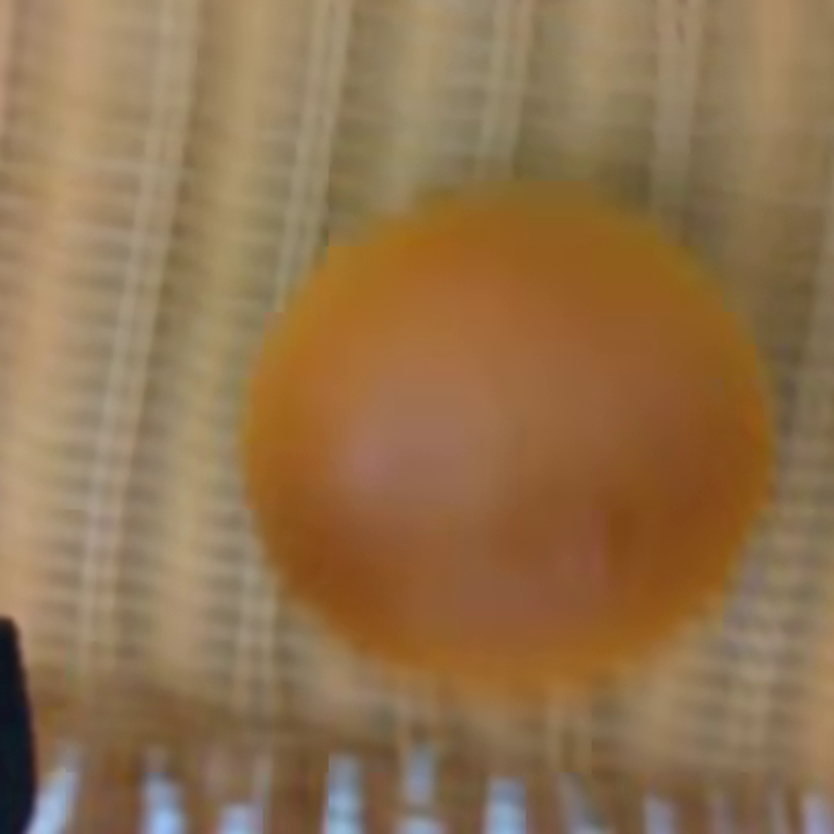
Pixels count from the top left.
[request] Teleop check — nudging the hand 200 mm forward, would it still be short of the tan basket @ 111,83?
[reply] No.
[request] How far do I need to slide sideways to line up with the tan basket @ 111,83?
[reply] Probably 0.057 m to the left.
